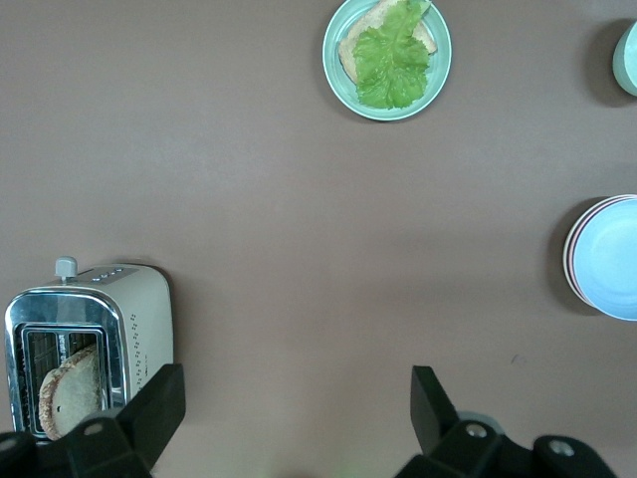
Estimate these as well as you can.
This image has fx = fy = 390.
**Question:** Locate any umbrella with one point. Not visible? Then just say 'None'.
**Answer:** None

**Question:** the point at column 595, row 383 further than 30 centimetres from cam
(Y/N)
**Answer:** Y.

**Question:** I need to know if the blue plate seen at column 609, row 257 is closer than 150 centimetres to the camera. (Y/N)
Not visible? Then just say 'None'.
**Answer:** Y.

